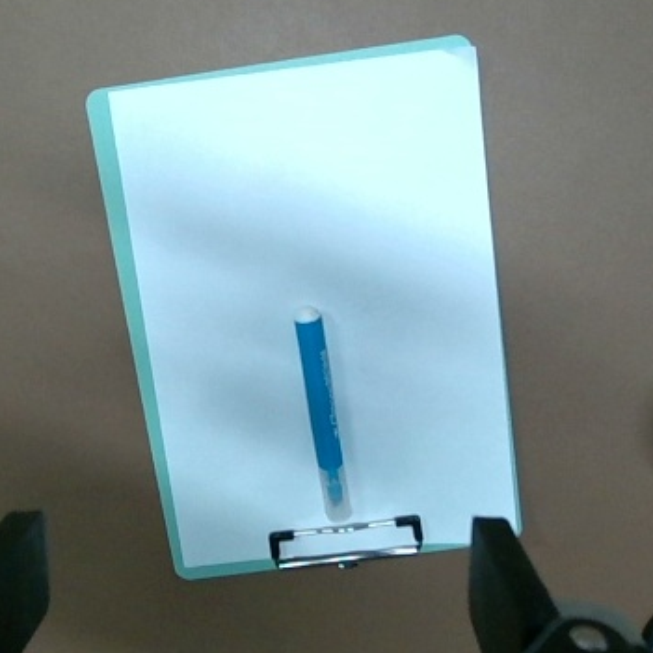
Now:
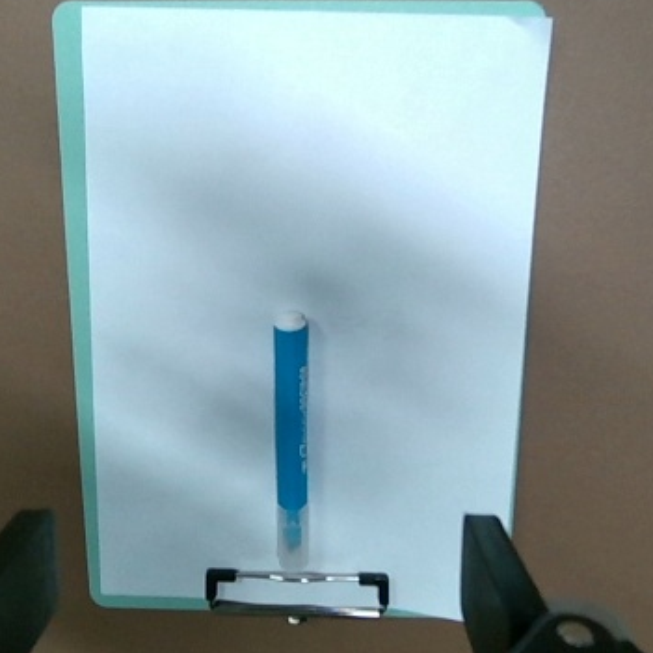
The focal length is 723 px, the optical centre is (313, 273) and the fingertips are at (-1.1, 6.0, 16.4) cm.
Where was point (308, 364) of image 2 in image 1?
[327, 348]
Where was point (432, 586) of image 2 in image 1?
[457, 519]
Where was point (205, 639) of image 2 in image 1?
[276, 594]
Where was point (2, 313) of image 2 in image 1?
[75, 345]
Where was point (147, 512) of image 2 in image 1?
[214, 492]
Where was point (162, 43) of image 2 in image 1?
[175, 111]
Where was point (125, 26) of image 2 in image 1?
[144, 102]
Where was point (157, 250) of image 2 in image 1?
[192, 275]
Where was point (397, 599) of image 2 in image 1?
[429, 535]
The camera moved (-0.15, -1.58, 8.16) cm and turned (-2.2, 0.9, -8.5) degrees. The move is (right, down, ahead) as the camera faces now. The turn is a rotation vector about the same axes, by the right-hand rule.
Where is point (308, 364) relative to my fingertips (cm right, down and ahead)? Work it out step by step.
Match in image 1: (327, 348)
Lens distortion: small
Without the rotation = (327, 348) rotated by (2.2, -0.9, 8.5) degrees = (307, 321)
Parallax in y = 321 − 364 = -43 px
Pixels from centre = 321 − 273 = 48 px
Depth = (focal length × move down − pixels from centre × move ahead) ÷ parallax = (723 × (-1.58) − 48 × 8.16) ÷ (-43) = (-1142.34 − 391.68) ÷ (-43) = -1534.02 ÷ (-43) = 35.7 cm
Right of the camera = (x − centre x) × depth ÷ focal length = (308 − 313) × 35.7 ÷ 723 = -0.2 cm
Down from the camera = (y − centre y) × depth ÷ focal length = (364 − 273) × 35.7 ÷ 723 = 4.5 cm
Offset = (right, down, depth) − fingertips = (-0.2, 4.5, 35.7) − (-1.1, 6.0, 16.4) = (0.9, -1.5, 19.3) cm
Is that point where the fingertips would close? no
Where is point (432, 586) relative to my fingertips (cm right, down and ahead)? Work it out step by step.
Match in image 1: (457, 519)
Lens distortion: small
Without the rotation = (457, 519) rotated by (2.2, -0.9, 8.5) degrees = (408, 505)
Parallax in y = 505 − 586 = -81 px
Pixels from centre = 505 − 273 = 232 px
Depth = (focal length × move down − pixels from centre × move ahead) ÷ parallax = (723 × (-1.58) − 232 × 8.16) ÷ (-81) = (-1142.34 − 1893.12) ÷ (-81) = -3035.46 ÷ (-81) = 37.5 cm
Right of the camera ≈ 6.2 cm
Down from the camera ≈ 16.4 cm
Offset = (right, down, depth) − fingertips = (6.2, 16.4, 37.5) − (-1.1, 6.0, 16.4) = (7.3, 10.4, 21.1) cm
Is that point where the fingertips would close? no
